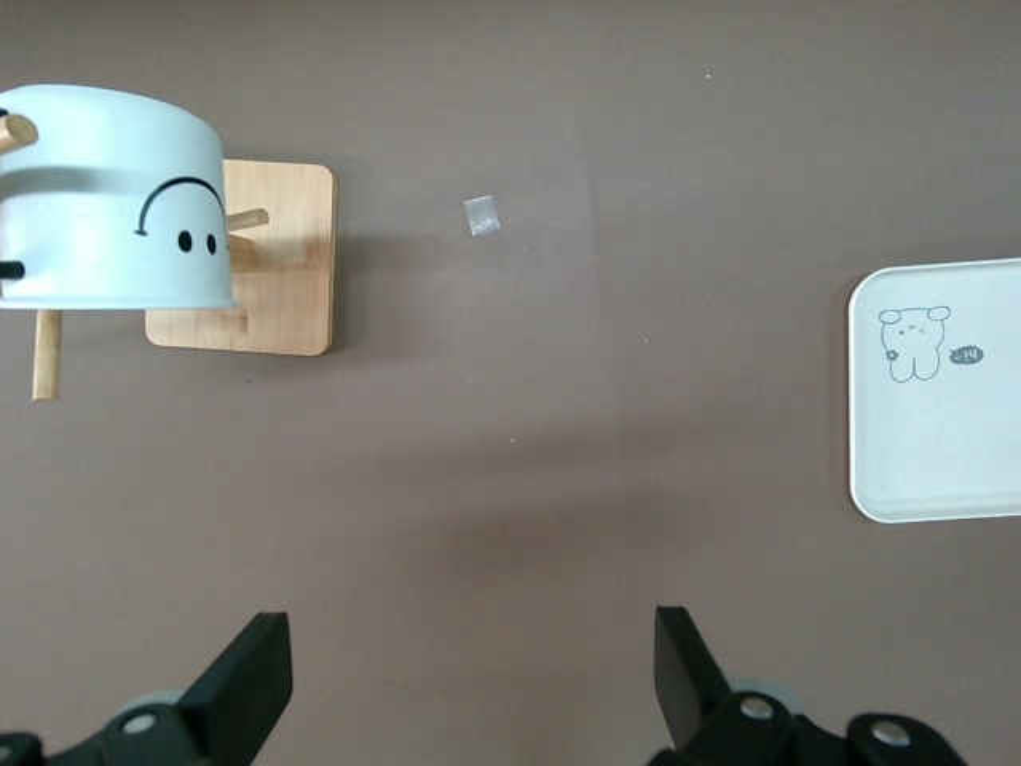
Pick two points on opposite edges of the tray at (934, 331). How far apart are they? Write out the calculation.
True size ≈ 21.8 cm
Edge pixels: (934, 265), (934, 519)
Size in pixels = 519 - 265 = 254 px
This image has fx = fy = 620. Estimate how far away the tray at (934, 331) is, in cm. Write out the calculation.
Depth = focal length * true size / size in pixels = 620 * 21.8 / 254 = 53.2 cm
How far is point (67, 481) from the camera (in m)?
0.558
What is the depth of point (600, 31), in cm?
49.9
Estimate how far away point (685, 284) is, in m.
0.521
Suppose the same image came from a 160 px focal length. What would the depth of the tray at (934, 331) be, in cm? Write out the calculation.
Depth = focal length * true size / size in pixels = 160 * 21.8 / 254 = 13.7 cm
